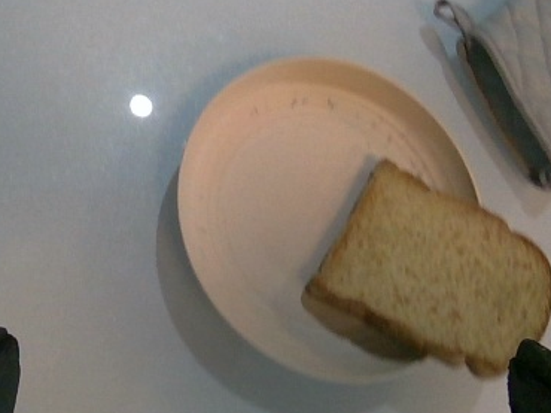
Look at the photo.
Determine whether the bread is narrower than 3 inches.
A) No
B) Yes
A
